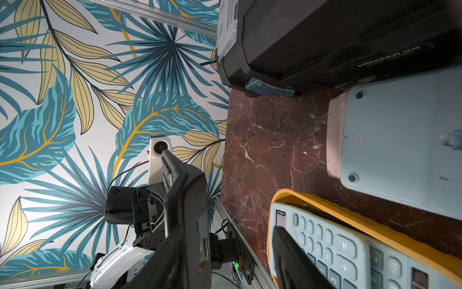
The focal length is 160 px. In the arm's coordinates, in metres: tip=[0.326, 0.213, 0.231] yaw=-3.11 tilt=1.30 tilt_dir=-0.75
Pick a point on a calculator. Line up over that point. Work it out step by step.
Calculator: at (358, 263)
Spot straight below the gripper: (421, 217)
Error right in the image ≈ -0.036 m
Error up in the image ≈ -0.045 m
Image right, in the arm's axes = (cos(yaw), sin(yaw)) = (cos(-3.11), sin(-3.11)) = (-1.000, -0.032)
Image up, in the arm's axes = (-sin(yaw), cos(yaw)) = (0.032, -1.000)
Move = error right * image right + error up * image up = -0.036 * (-1.000, -0.032) + (-0.045) * (0.032, -1.000) = (0.035, 0.046) m
Goal = tip + move = (0.326, 0.213) + (0.035, 0.046) = (0.361, 0.259) m
Distance to move = sqrt(0.035^2 + 0.046^2) = 0.058 m
Lined up already (within 0.02 m)? 0.058 >= 0.02, so no
